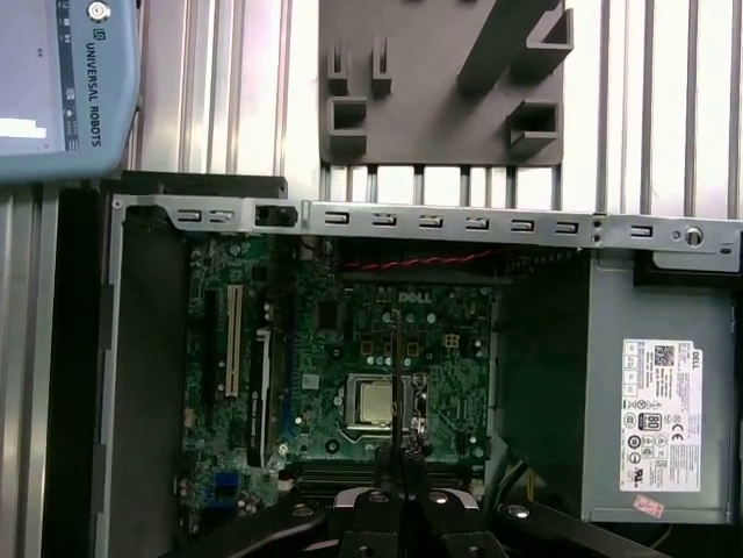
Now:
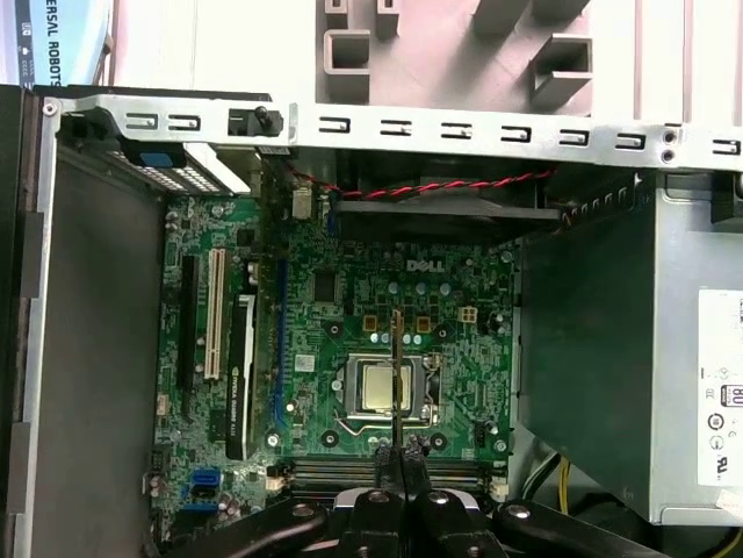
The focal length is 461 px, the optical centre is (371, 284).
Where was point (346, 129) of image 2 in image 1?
[346, 221]
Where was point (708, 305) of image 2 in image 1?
[630, 351]
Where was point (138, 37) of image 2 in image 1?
[164, 96]
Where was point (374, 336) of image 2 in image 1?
[370, 359]
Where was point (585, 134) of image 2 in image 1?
[531, 222]
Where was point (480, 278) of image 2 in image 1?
[461, 308]
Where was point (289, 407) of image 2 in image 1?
[298, 419]
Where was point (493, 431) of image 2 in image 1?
[472, 440]
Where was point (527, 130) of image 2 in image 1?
[486, 220]
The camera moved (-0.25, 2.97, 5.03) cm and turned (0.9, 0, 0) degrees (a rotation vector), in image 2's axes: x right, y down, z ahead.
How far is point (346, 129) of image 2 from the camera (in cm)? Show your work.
Match in image 1: (346, 221)
Lens distortion: small
Corrected for the turn = (346, 221) rotated by (-0.9, 0, 0) degrees = (346, 228)
Parallax in y = 228 - 129 = 99 px
Pixels from centre = 228 - 284 = -56 px
Depth = (focal length × move down - pixels from centre × move ahead) / parallax = (461 × 2.97 - (-56) × 5.03) / 99 = (1369.17 - (-281.68)) / 99 = 1650.85 / 99 = 16.7 cm
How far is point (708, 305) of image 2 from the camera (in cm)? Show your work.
Match in image 1: (630, 351)
Lens distortion: small
Corrected for the turn = (630, 351) rotated by (-0.9, 0, 0) degrees = (631, 358)
Parallax in x = 631 - 708 = -77 px
Pixels from centre = 631 - 371 = 260 px
Depth = (focal length × move right - pixels from centre × move ahead) / parallax = (461 × (-0.25) - 260 × 5.03) / (-77) = (-115.25 - 1307.8) / (-77) = -1423.05 / (-77) = 18.5 cm
